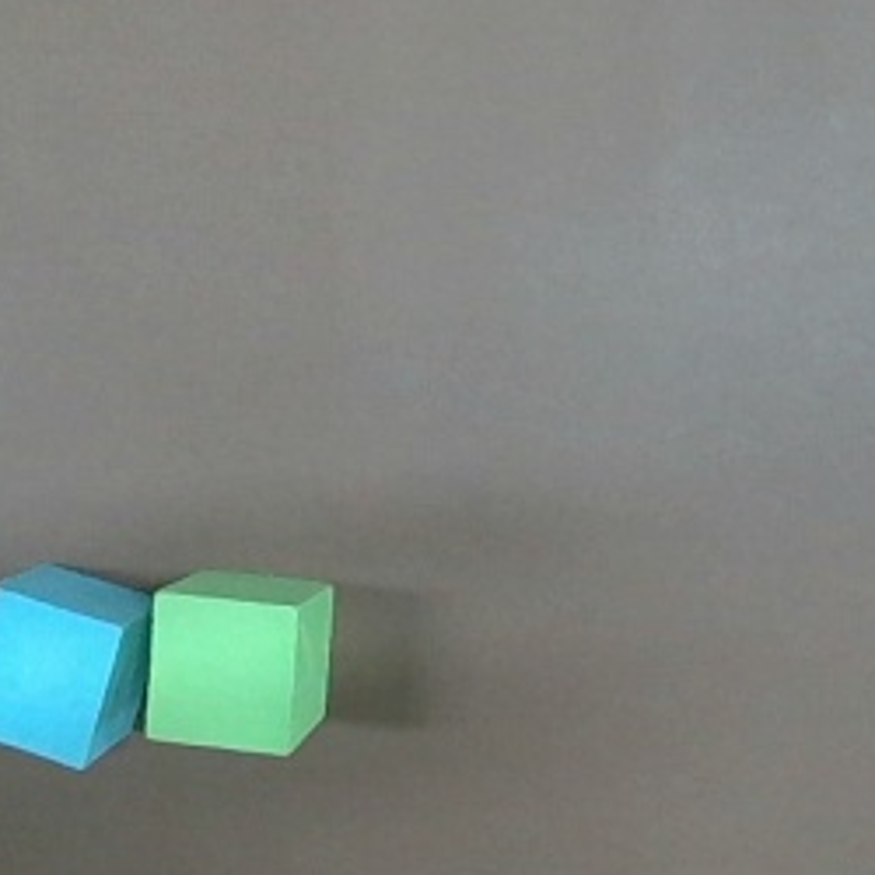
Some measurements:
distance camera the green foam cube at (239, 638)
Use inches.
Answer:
I'd say 21.0 inches.
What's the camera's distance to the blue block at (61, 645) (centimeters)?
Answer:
I'd say 54.0 centimeters.
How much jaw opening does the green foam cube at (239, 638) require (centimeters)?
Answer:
roughly 7.1 centimeters
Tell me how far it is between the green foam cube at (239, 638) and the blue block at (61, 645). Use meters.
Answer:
I get 0.074 meters.
